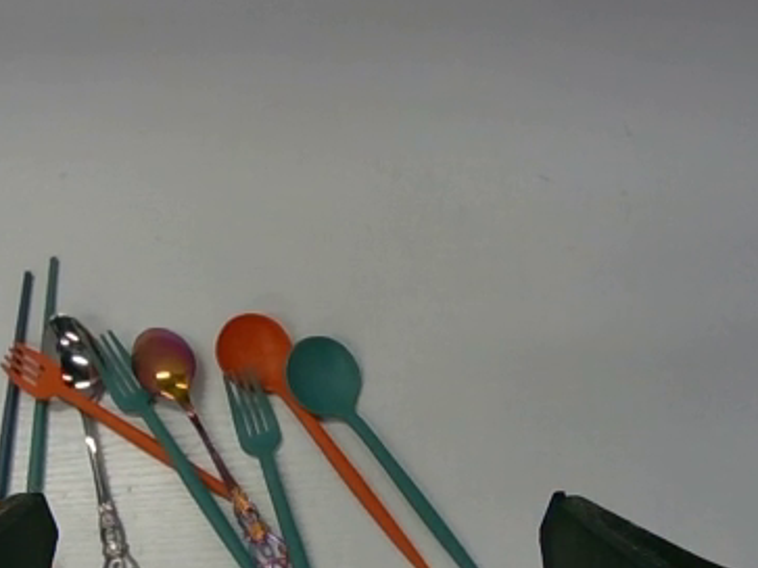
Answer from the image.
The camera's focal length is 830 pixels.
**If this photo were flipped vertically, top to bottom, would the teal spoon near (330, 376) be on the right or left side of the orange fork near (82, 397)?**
Right.

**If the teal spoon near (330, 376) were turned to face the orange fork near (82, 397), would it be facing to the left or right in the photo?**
Left.

